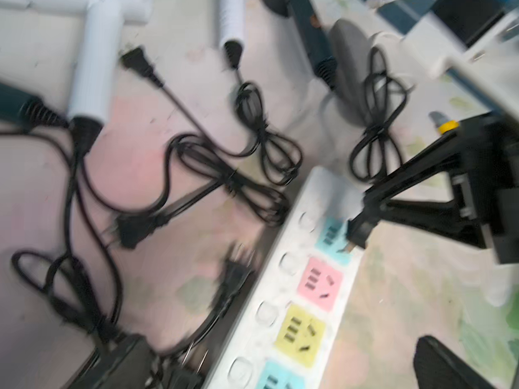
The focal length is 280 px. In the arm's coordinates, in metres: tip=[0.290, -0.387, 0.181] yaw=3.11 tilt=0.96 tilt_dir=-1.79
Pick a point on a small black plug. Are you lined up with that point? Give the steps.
Small black plug: at (355, 236)
Where the gripper would land if lowered straight down: (236, 333)
Gap right in the picture ≈ 0.086 m
Gap up in the picture ≈ 0.064 m
Picture right, in the arm's axes = (cos(yaw), sin(yaw)) = (cos(3.11), sin(3.11)) = (-1.000, 0.032)
Picture up, in the arm's axes = (-sin(yaw), cos(yaw)) = (-0.032, -1.000)
Move = gap right × picture right + gap up × picture up = 0.086 × (-1.000, 0.032) + 0.064 × (-0.032, -1.000) = (-0.088, -0.061) m
New position = tip + move = (0.290, -0.387) + (-0.088, -0.061) = (0.202, -0.448) m
Length of the move = √((-0.088)² + (-0.061)²) = 0.107 m
Lined up (within 0.02 m)? 0.107 ≥ 0.02, so no
